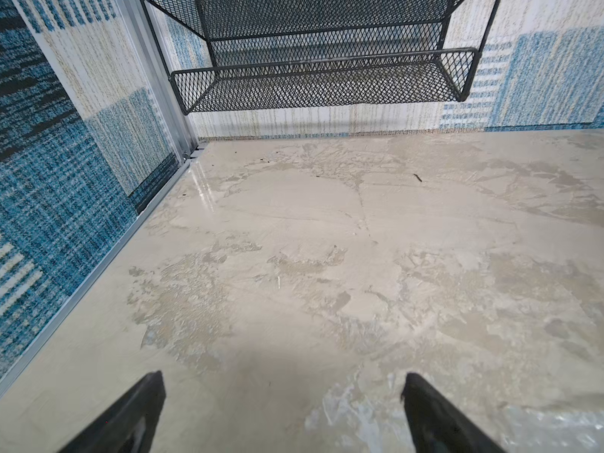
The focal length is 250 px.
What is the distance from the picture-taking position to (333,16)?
34.8 cm

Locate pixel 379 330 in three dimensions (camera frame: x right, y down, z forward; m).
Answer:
(0.053, 0.067, 0.181)

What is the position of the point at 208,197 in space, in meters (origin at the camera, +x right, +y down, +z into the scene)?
(-0.113, -0.033, 0.297)

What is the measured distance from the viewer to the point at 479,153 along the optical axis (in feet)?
0.977

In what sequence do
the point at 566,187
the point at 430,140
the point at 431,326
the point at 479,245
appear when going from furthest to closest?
1. the point at 430,140
2. the point at 566,187
3. the point at 479,245
4. the point at 431,326

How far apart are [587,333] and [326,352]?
0.161m

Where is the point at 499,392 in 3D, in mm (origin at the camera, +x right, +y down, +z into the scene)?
(112, 88, 154)

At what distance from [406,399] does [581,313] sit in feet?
0.541

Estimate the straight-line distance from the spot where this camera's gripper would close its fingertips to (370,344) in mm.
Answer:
98

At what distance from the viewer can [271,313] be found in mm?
196

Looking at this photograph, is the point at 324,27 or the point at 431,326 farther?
the point at 324,27

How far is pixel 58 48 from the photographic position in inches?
10.03

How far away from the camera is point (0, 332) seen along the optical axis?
21.8 centimetres

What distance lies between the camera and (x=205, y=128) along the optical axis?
41.6 cm

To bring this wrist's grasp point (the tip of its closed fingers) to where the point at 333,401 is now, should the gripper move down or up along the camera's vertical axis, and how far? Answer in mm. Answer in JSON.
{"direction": "down", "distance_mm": 50}

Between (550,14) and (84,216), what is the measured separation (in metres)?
0.616

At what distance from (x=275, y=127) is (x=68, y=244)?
0.306m

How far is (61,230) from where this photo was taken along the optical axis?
273mm

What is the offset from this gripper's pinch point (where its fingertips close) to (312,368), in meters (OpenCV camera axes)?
(0.012, 0.039, 0.073)

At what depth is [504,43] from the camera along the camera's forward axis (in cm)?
34.7

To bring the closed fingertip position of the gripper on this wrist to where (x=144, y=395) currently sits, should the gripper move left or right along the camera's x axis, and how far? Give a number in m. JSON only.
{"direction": "left", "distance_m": 0.044}

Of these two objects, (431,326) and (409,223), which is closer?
(431,326)

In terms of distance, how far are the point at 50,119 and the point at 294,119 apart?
11.90 inches

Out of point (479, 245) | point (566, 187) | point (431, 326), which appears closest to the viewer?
point (431, 326)

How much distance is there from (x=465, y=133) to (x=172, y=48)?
0.437 metres

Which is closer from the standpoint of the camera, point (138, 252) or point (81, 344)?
point (81, 344)

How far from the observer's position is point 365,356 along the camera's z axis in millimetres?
171
